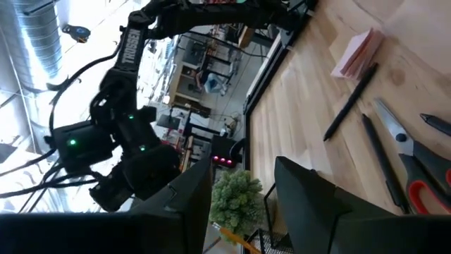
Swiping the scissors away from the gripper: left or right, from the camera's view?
right
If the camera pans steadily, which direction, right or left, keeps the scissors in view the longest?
right
